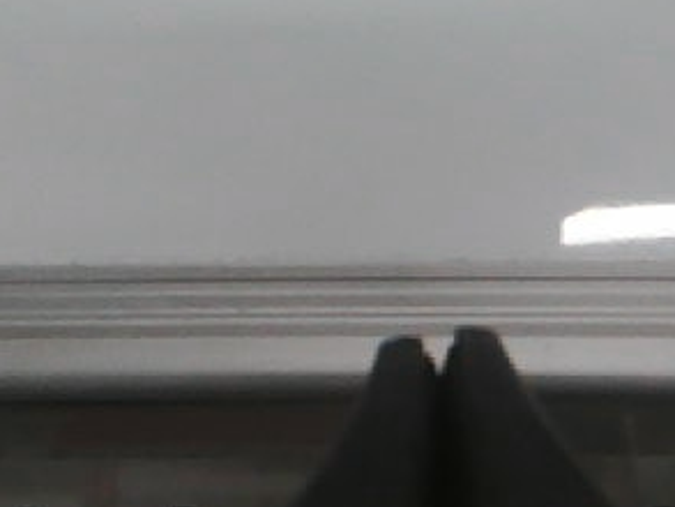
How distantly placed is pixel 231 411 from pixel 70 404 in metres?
0.029

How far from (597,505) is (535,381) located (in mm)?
106

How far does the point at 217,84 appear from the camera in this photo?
7.73 inches

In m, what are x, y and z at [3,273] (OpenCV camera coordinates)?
(-0.056, 0.003, 0.201)

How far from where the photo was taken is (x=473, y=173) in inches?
7.64

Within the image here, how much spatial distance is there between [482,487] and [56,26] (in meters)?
0.138

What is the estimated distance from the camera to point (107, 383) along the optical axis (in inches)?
8.11

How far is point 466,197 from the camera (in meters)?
0.195

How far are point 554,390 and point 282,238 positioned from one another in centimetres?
5.3

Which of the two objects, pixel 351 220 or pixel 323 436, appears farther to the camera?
pixel 323 436

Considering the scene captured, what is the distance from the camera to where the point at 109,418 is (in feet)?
0.724

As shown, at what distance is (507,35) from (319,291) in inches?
2.16

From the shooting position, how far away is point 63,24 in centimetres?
19.7

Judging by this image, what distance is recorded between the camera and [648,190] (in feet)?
0.628

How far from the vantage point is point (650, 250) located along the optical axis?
0.191m

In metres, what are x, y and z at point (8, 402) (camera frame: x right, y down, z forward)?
(-0.058, 0.026, 0.213)

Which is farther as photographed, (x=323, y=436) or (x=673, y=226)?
(x=323, y=436)

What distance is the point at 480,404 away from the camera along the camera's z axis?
0.319 ft

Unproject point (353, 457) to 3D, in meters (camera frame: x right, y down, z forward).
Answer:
(0.001, 0.016, 0.091)

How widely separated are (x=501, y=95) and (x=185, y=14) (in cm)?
5.7
